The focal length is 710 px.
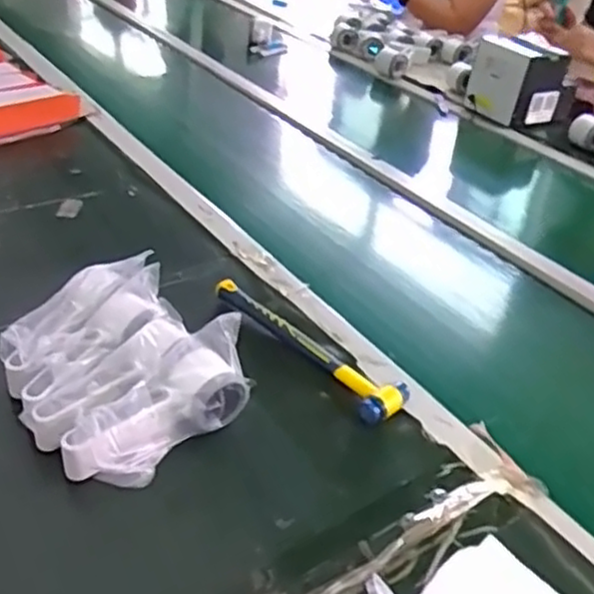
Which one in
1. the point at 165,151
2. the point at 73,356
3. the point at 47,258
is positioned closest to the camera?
the point at 73,356

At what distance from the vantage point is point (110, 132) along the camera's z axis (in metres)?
1.154

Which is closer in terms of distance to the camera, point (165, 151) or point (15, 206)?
point (15, 206)

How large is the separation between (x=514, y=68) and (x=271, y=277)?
77.2 centimetres

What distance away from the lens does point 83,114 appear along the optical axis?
3.770ft

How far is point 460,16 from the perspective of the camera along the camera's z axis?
1906 millimetres

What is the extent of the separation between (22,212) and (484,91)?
0.929 meters

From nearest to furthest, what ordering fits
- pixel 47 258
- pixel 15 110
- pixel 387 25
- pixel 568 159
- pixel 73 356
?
pixel 73 356
pixel 47 258
pixel 15 110
pixel 568 159
pixel 387 25

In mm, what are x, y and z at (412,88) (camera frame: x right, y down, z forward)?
(253, -458, 1541)

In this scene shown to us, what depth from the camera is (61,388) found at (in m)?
0.612

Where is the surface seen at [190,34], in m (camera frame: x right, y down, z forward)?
(-0.339, -0.834, 2.177)

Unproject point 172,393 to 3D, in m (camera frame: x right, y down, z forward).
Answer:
(-0.110, 0.084, 0.627)

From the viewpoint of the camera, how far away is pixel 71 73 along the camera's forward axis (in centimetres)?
151.1

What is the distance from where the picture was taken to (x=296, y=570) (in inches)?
22.32

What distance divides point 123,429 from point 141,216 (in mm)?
439

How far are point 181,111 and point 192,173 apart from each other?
5.80 inches

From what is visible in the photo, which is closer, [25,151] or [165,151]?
[25,151]

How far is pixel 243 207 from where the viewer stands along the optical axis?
1569mm

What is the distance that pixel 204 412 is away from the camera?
2.080 ft

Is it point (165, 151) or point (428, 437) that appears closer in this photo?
point (428, 437)

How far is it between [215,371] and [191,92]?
107.5cm

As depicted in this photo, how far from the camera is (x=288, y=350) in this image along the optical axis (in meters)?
0.763

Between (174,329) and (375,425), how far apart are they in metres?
0.211
